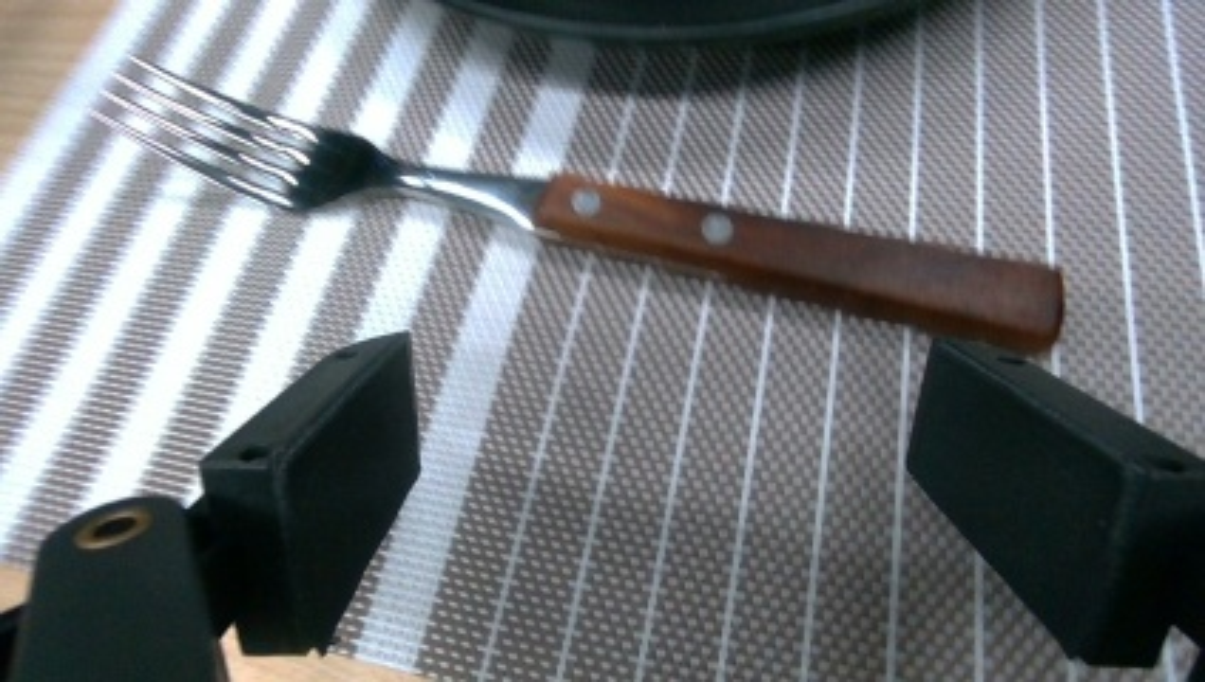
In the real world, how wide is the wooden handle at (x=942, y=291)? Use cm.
About 1.5cm
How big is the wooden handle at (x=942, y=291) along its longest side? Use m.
About 0.102m
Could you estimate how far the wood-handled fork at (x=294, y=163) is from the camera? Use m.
About 0.151m
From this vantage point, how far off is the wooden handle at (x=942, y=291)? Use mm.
About 113mm
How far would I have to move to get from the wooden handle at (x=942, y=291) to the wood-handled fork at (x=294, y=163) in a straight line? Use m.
About 0.148m
